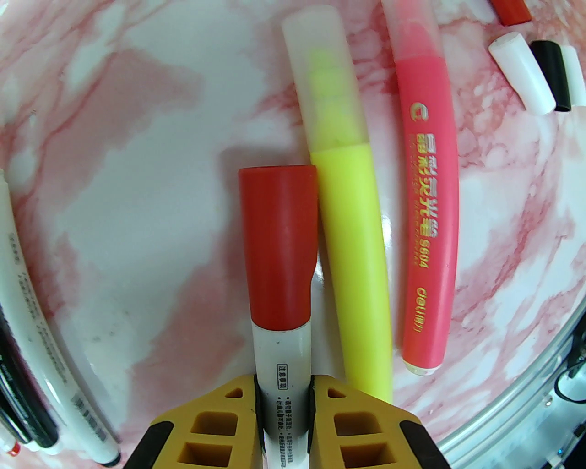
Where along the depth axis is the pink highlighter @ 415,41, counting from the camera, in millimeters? about 65 mm
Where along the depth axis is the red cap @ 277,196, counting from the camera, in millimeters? about 64 mm
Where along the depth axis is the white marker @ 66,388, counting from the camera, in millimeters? about 75 mm
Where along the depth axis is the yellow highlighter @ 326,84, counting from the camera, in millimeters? about 64 mm
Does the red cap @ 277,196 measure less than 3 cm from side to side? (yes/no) yes
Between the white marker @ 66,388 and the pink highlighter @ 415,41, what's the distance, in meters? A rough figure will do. about 0.15 m
